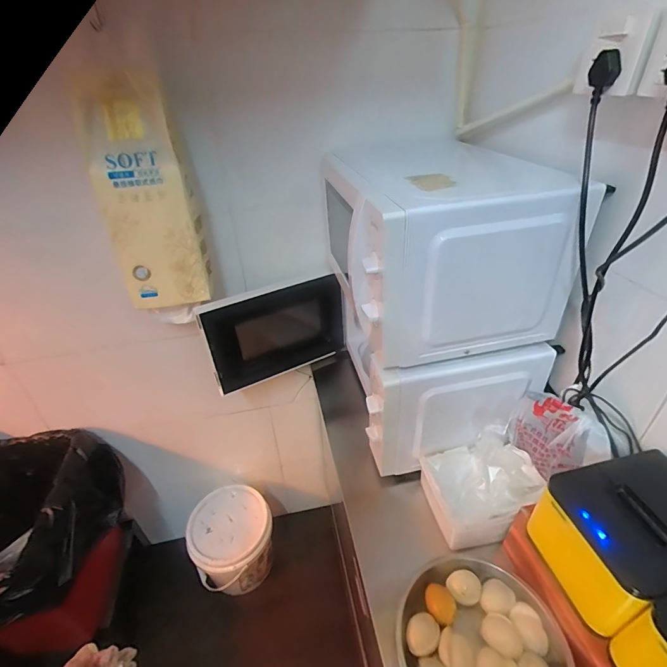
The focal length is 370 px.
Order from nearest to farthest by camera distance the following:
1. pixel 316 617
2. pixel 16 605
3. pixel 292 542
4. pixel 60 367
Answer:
pixel 16 605 → pixel 60 367 → pixel 316 617 → pixel 292 542

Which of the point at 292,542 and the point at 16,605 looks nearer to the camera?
the point at 16,605

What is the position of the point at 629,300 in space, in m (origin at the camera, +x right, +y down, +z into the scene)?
(0.407, -0.045, 0.512)

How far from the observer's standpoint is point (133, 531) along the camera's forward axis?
1392 millimetres

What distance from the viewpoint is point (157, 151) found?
0.68m

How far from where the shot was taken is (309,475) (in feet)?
4.55

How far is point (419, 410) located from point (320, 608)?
1140mm

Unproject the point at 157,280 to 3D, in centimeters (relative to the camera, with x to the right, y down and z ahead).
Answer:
(-38.3, -11.5, 81.1)

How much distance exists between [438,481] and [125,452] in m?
1.11

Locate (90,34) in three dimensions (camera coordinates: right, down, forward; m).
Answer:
(-0.385, -0.473, 0.588)

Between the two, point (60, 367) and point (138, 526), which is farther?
point (138, 526)

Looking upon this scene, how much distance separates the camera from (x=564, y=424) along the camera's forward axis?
1.824 feet

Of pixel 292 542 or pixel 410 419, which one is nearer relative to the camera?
pixel 410 419

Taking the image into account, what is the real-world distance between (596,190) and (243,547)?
129.7 centimetres

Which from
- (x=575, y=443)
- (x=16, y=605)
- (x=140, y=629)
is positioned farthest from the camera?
(x=140, y=629)

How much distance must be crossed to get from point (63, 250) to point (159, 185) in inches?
8.57

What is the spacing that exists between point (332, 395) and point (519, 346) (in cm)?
60.4

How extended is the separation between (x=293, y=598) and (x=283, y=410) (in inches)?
28.56

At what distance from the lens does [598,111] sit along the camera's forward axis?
457mm

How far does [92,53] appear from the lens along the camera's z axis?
1.935 feet

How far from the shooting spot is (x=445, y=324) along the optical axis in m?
0.55

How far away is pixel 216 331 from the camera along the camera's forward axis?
850 millimetres

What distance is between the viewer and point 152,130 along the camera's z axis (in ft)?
2.20
